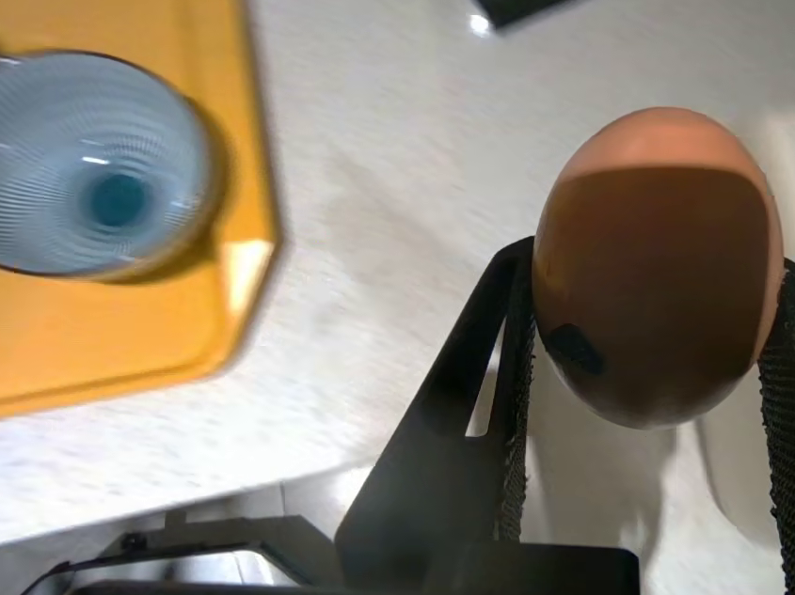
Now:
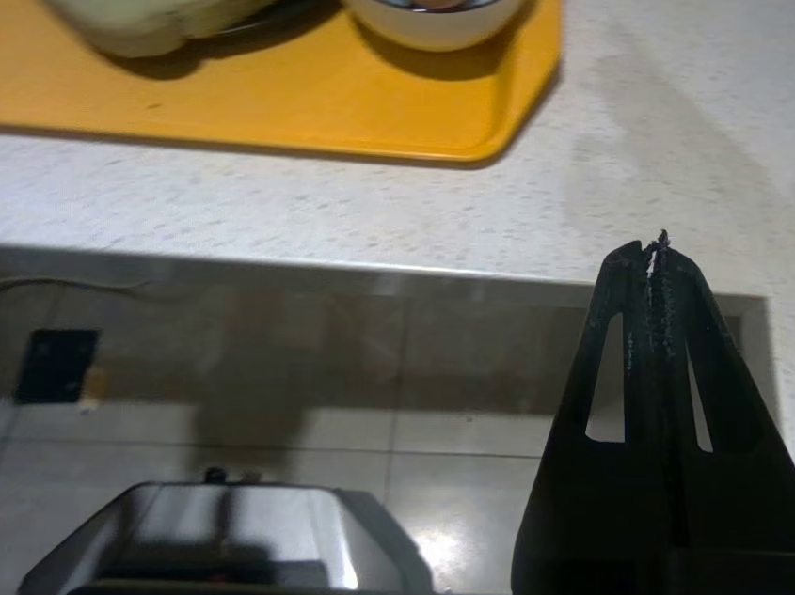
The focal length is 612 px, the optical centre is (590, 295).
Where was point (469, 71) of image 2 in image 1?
[182, 258]
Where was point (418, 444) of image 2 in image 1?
hidden
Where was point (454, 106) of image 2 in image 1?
[173, 306]
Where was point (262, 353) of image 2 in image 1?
hidden
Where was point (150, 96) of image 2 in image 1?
out of view
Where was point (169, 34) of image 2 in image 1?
out of view
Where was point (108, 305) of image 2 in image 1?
out of view
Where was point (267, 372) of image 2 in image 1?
hidden
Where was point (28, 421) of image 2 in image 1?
out of view
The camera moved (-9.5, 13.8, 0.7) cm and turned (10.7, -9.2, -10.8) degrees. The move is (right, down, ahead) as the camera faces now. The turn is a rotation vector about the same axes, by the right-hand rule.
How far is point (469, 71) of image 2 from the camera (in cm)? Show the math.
Same point in image 1: (182, 258)
Lens distortion: small
Without the rotation = (182, 258) rotated by (-10.7, 9.2, 10.8) degrees = (315, 310)
Parallax in y = 310 - 71 = 239 px
Pixels from centre = 310 - 295 = 15 px
Depth = (focal length · move down - pixels from centre · move ahead) / parallax = (612 · 13.8 - 15 · 0.7) / 239 = (8445.6 - 10.5) / 239 = 8435.1 / 239 = 35.3 cm
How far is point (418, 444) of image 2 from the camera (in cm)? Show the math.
Same point in image 1: hidden, so can't triangulate
Estimated depth ≈ 110.6 cm
